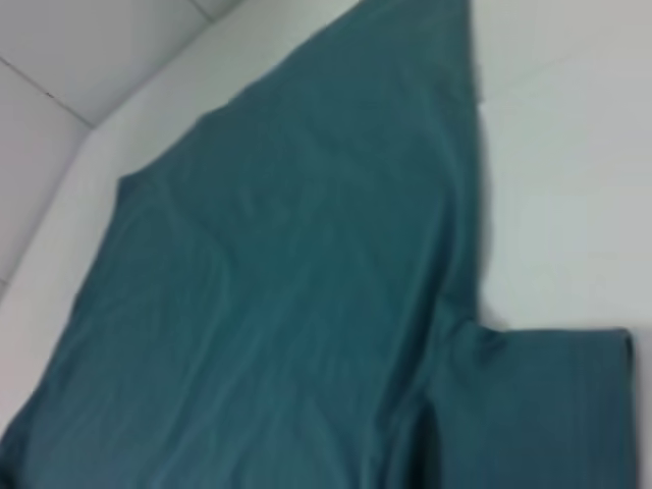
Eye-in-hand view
As for pixel [287, 89] and pixel [465, 133], the farther away is pixel [287, 89].
The camera is separated from pixel [269, 257] by 47.4 cm.
Out of pixel [90, 45] and pixel [377, 174], closest to the camera is pixel [377, 174].
Checking pixel [393, 352] against pixel [156, 41], the farther from the camera turns out to be pixel [156, 41].
